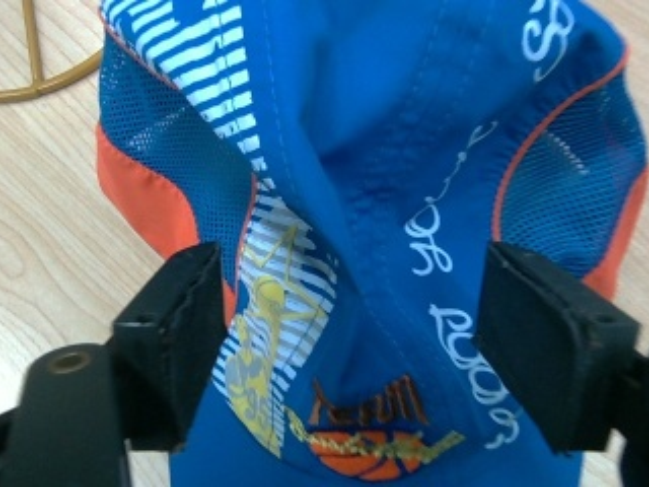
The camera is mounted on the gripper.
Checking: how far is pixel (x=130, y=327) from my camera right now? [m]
0.065 m
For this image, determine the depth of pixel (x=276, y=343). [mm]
116 mm
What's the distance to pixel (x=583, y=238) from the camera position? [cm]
12.1 cm
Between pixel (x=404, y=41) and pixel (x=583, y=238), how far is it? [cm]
7.3 cm
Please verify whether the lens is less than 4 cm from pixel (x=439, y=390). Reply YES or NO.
NO
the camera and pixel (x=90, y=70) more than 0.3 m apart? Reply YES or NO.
NO
